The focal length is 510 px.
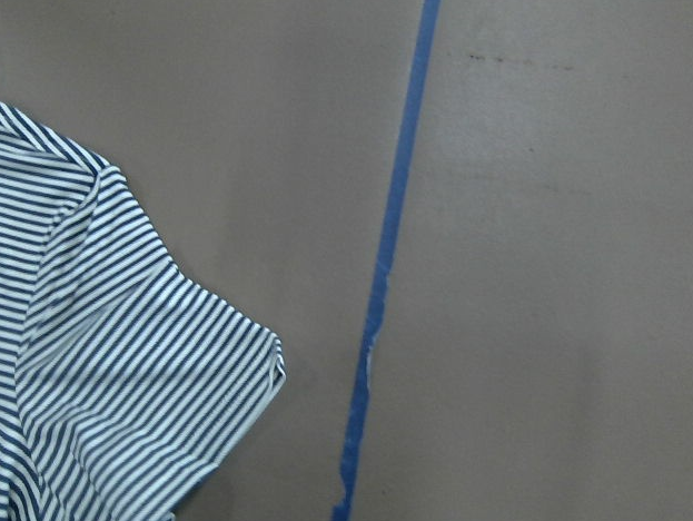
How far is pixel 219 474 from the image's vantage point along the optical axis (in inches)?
11.41

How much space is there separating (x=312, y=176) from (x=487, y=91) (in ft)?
0.404

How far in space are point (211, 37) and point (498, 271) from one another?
0.243m

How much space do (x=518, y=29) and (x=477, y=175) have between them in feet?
0.339

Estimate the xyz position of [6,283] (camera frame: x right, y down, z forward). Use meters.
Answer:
(-0.211, 0.014, 0.317)

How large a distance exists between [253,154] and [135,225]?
8.6 cm

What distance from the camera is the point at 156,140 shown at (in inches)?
13.19

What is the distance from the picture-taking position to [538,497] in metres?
0.277

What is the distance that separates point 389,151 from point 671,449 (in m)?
0.230

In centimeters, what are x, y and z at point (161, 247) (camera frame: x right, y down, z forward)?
(-11.4, -0.8, 31.7)

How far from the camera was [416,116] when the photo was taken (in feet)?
1.065

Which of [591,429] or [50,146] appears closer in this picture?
[591,429]

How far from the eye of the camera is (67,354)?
0.301 metres

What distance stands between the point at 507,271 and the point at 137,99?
0.862 feet

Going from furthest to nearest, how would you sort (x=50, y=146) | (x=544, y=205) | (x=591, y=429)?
(x=50, y=146)
(x=544, y=205)
(x=591, y=429)

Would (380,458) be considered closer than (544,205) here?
Yes

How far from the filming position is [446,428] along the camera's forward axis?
286mm

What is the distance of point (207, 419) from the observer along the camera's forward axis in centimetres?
29.6

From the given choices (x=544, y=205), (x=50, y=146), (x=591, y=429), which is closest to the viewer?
(x=591, y=429)

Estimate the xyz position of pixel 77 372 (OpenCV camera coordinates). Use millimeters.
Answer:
(-157, 65, 299)

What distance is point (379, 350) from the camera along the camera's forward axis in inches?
11.70

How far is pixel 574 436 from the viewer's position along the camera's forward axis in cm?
28.2
